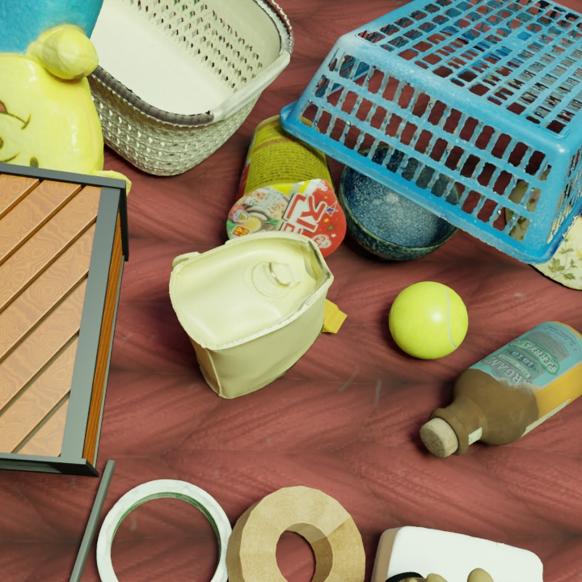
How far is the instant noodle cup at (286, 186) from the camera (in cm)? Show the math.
Edge pixels: (267, 118), (326, 256)
Actual span ≈ 13.2 cm
Apparent span = √((326 − 267)² + (256 − 118)²) = 150 px
Focal length ≈ 740 px
Depth = focal length × actual span ÷ apparent span = 740 × 13.2 ÷ 150 = 65.1 cm
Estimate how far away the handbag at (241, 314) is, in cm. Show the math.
Edge pixels: (186, 334), (330, 270)
Actual span ≈ 11.9 cm
Apparent span = √((330 − 186)² + (334 − 270)²) = 158 px
Depth = focal length × actual span ÷ apparent span = 740 × 11.9 ÷ 158 = 55.7 cm
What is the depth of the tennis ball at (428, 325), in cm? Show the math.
Edge pixels: (388, 320), (468, 320)
Actual span ≈ 6.7 cm
Apparent span = 468 − 388 = 80 px
Depth = focal length × actual span ÷ apparent span = 740 × 6.7 ÷ 80 = 62.0 cm
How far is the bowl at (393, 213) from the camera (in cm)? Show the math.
Edge pixels: (340, 198), (459, 198)
Actual span ≈ 10.9 cm
Apparent span = 459 − 340 = 119 px
Depth = focal length × actual span ÷ apparent span = 740 × 10.9 ÷ 119 = 67.8 cm
